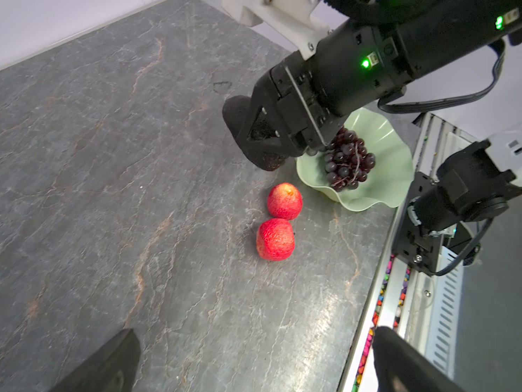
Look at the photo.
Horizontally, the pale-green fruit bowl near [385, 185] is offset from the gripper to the right.
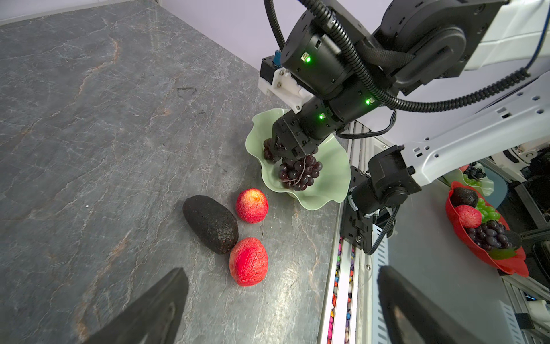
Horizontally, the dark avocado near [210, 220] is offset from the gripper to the left.
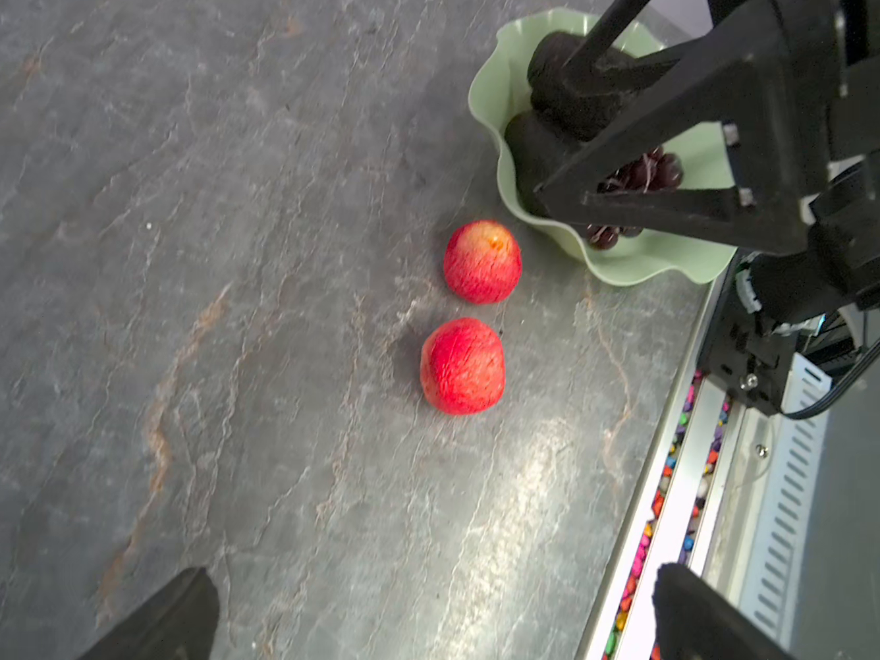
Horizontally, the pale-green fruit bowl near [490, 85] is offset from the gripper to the right.
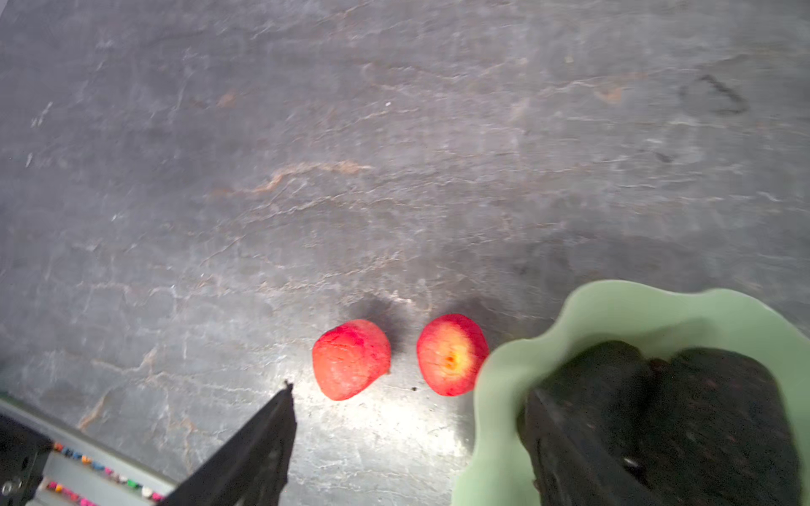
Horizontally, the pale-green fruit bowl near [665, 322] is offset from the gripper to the right.
